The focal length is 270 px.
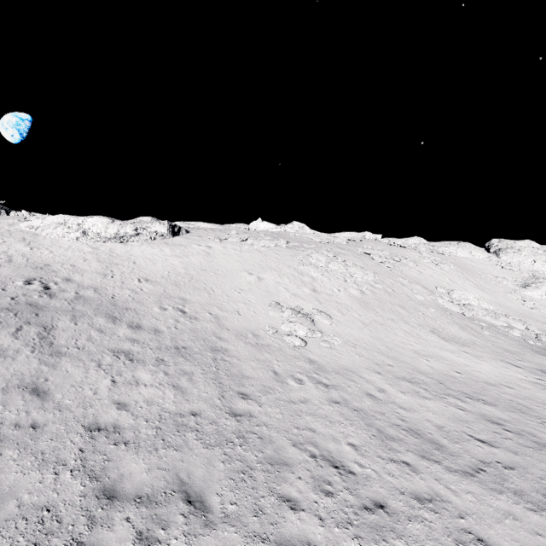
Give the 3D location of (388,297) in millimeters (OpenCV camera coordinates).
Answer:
(10196, 2144, 24078)

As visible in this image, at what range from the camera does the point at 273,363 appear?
42.7 feet

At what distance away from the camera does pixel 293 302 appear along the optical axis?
66.5 feet

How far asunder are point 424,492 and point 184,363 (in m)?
9.16

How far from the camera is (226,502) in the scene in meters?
6.34

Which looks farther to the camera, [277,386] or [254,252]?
[254,252]

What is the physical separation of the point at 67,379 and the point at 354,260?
28313 millimetres

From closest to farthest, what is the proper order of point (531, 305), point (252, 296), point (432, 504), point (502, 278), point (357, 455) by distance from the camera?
point (432, 504) → point (357, 455) → point (252, 296) → point (531, 305) → point (502, 278)

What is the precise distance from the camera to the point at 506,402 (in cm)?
1325

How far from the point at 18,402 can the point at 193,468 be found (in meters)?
5.48

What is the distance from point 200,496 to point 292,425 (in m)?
3.78

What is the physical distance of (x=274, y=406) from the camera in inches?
398

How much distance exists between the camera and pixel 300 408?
33.8ft

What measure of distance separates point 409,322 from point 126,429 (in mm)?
19503

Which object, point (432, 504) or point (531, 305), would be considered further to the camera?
point (531, 305)

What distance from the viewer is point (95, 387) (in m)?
9.12

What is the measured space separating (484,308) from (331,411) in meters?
26.9

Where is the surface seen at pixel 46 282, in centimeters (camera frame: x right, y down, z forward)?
(-1334, 58, 1608)

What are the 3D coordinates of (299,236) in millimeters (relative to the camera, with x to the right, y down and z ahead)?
(3857, -5375, 40469)

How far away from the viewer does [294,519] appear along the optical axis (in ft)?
20.6

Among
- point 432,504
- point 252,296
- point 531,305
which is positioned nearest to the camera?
point 432,504

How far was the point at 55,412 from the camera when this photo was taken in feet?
25.7

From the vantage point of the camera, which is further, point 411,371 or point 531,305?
point 531,305
